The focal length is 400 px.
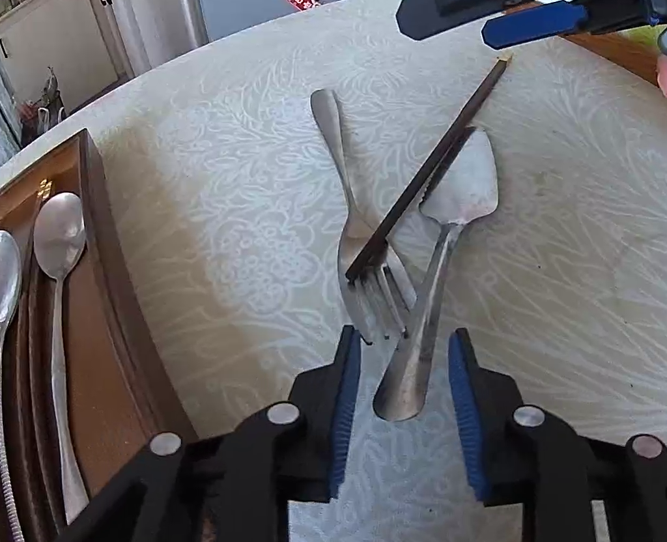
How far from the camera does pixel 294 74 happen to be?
0.285m

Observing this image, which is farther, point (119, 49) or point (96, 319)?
point (119, 49)

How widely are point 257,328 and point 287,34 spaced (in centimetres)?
32.1

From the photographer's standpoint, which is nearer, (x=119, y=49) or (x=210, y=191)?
(x=210, y=191)

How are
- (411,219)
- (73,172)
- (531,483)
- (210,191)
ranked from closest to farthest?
(531,483) < (411,219) < (210,191) < (73,172)

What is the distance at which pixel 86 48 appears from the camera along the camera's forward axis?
1.482 metres

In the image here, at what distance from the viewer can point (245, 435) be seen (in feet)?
0.245

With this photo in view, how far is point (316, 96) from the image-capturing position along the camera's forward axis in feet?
0.821

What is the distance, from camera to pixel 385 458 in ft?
0.390

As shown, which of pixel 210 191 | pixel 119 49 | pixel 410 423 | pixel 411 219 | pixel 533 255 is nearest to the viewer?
pixel 410 423

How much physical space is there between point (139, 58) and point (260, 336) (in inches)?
52.39

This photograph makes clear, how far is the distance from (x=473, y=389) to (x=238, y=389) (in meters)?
0.088

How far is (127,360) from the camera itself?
0.405 feet

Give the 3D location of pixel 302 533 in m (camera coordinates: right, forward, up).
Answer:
(-0.013, 0.108, -0.083)

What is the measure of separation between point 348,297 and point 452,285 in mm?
41

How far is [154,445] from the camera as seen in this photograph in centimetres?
7.2

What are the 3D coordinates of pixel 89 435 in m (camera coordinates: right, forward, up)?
(-0.099, 0.128, -0.066)

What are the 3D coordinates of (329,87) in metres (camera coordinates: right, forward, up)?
(-0.006, 0.265, 0.130)

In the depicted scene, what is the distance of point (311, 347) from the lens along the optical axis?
0.484 feet

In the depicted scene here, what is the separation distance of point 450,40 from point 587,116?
0.149m

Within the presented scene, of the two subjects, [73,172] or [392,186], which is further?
[73,172]

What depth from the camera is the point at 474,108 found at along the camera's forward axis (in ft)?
0.717
